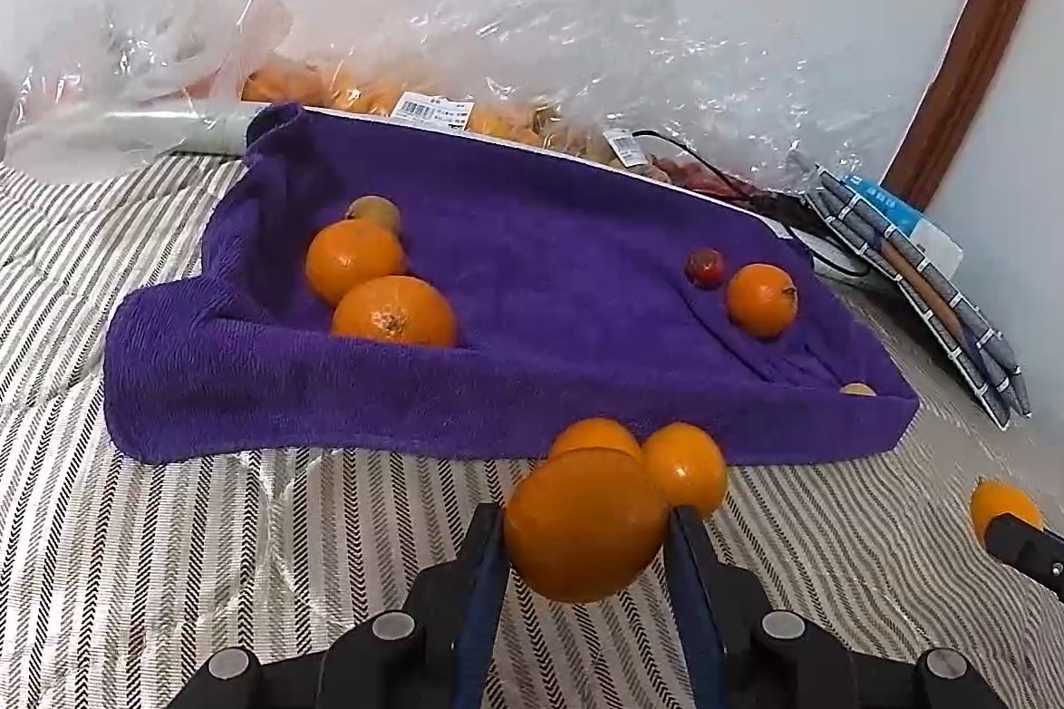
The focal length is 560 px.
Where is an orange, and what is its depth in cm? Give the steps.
Location: (586, 519)
Endpoints: (516, 569), (650, 482)
Size in the image = √((650 − 516)² + (569 − 482)²) = 160 px
Physical size ≈ 3.1 cm
Depth = focal length × physical size / size in the image = 560 × 3.1 / 160 = 10.8 cm
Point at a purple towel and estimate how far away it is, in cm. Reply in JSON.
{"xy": [556, 262], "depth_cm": 29.8}
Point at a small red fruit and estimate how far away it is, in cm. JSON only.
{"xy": [702, 267], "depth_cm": 33.1}
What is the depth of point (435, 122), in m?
0.36
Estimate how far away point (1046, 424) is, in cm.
50.2
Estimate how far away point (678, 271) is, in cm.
33.9
